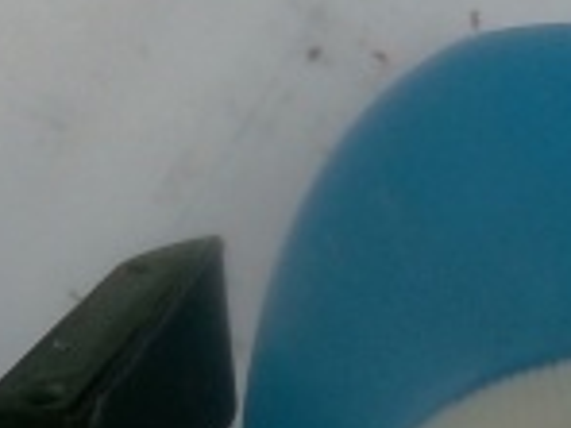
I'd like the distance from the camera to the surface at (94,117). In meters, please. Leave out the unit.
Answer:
0.236
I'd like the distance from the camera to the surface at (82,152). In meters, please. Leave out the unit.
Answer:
0.238
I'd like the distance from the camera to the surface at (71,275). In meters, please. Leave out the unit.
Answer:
0.244
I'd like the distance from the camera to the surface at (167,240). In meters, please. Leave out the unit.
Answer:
0.237
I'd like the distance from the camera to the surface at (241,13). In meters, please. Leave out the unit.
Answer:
0.224
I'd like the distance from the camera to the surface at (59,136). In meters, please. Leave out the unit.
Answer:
0.239
